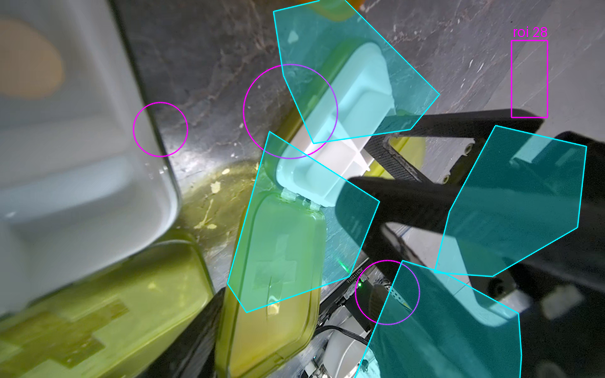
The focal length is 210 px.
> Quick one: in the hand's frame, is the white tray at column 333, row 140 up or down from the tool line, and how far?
0.059 metres up.
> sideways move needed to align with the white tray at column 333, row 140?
0.015 metres to the right.
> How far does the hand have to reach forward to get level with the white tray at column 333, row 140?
0.034 metres.
